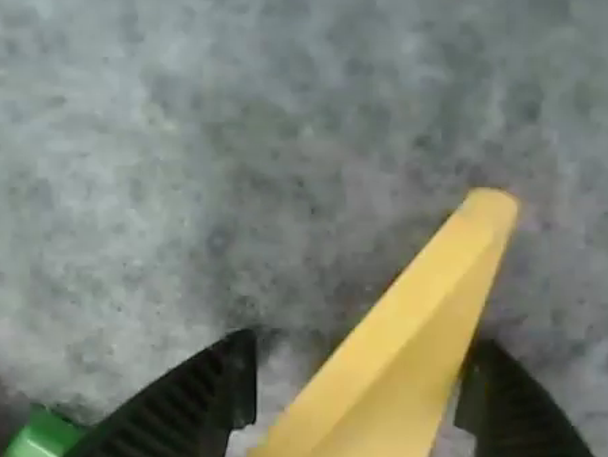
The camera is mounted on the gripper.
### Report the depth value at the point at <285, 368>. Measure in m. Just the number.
0.120

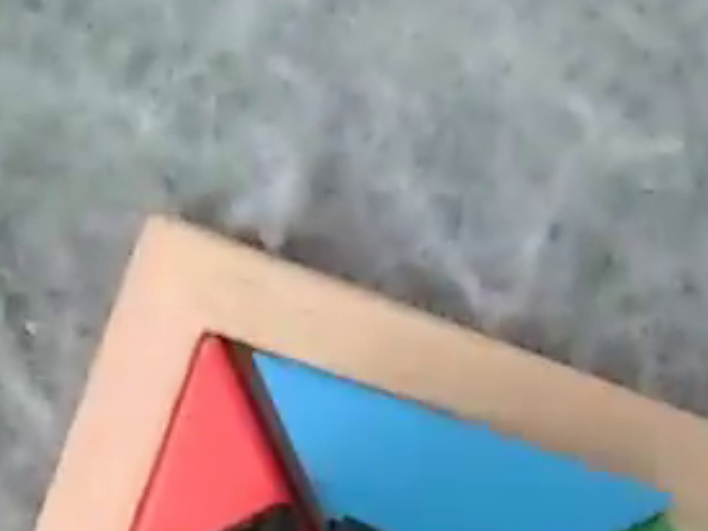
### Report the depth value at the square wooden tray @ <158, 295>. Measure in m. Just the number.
0.129

